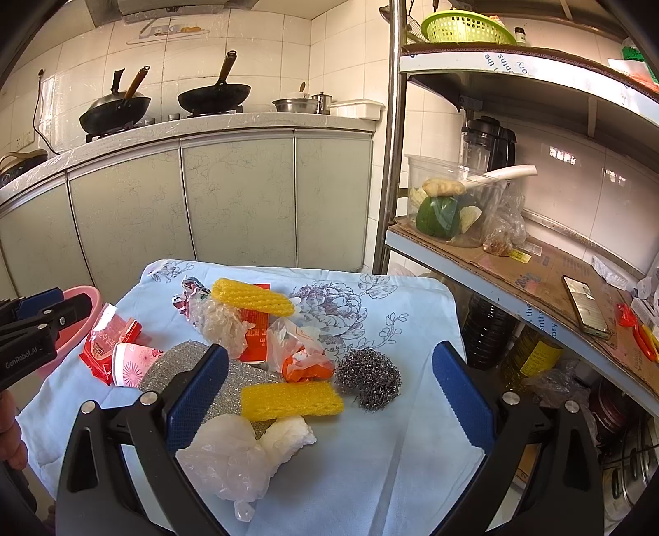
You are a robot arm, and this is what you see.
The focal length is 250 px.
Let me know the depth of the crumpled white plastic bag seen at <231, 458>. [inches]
4.8
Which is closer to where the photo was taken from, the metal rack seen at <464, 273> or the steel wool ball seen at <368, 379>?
steel wool ball
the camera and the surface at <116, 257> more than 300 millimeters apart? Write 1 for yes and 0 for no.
1
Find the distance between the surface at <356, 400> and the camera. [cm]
22.2
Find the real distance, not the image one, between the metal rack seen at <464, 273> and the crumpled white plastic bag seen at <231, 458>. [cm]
44.0
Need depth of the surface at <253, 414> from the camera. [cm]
16.3
